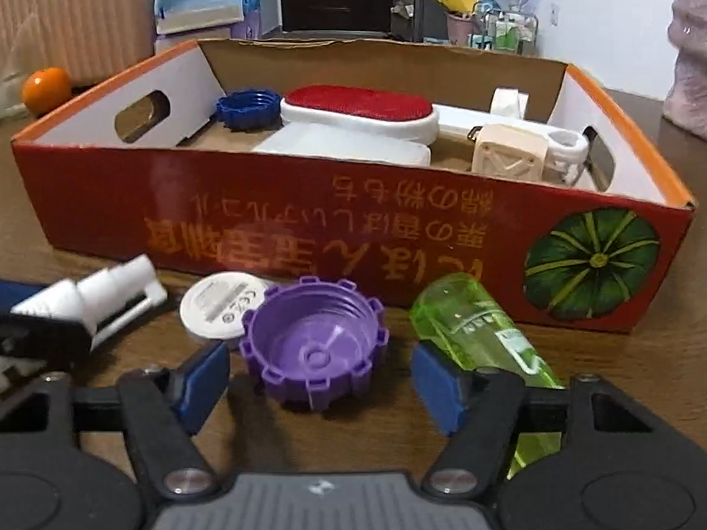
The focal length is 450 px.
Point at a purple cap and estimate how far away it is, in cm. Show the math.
Position in the image: (316, 351)
Edge pixels: (248, 370), (383, 313)
Apparent size = sqrt((383 - 248)^2 + (370 - 313)^2) = 147 px
Actual size ≈ 5.2 cm
Distance = focal length * actual size / apparent size = 450 * 5.2 / 147 = 15.9 cm
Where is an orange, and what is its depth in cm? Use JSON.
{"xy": [45, 89], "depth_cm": 43.1}
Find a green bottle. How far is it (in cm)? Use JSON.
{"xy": [480, 335], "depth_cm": 14.2}
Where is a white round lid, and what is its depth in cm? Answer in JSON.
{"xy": [222, 305], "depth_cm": 18.6}
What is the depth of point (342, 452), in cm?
14.1
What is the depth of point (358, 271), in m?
0.186
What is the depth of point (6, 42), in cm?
43.8
